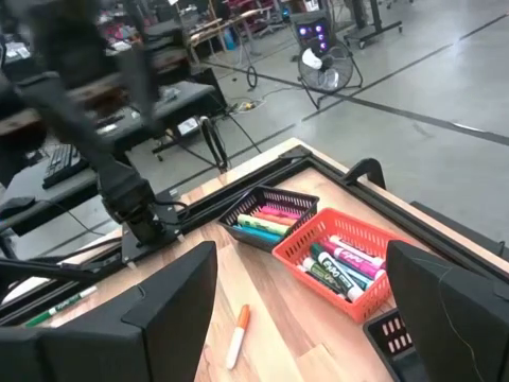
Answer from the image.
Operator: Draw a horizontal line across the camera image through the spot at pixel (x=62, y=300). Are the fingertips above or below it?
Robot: Above.
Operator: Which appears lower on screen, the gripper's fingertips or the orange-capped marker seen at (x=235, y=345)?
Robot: The orange-capped marker seen at (x=235, y=345).
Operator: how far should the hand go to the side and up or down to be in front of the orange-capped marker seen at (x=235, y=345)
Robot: Left by 5.2 cm; down by 27.6 cm.
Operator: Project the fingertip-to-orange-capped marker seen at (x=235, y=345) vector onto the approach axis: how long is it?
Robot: 24.0 cm.
